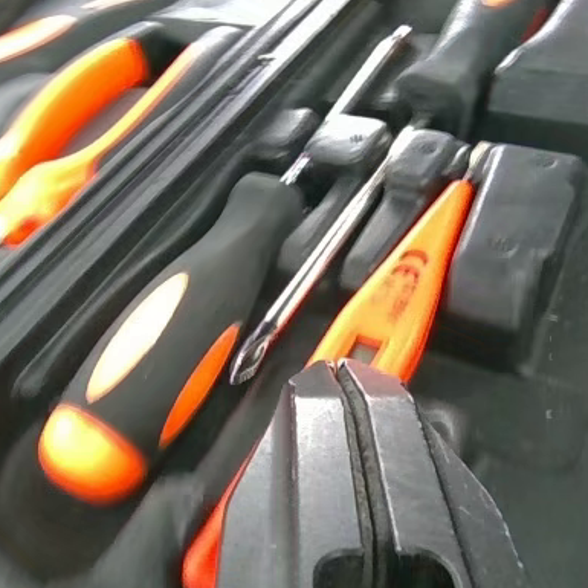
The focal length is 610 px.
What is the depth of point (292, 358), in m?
0.130
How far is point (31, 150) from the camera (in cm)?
16.9
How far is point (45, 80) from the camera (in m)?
0.187
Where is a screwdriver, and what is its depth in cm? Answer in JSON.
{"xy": [147, 378], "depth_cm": 11.5}
